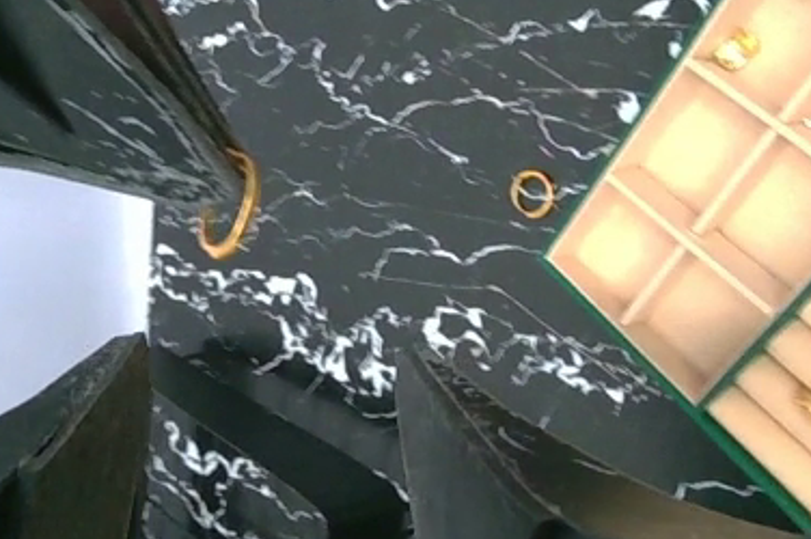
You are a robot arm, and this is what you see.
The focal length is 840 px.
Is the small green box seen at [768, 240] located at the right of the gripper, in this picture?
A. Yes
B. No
A

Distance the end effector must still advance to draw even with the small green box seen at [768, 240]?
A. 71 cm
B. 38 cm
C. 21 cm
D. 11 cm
D

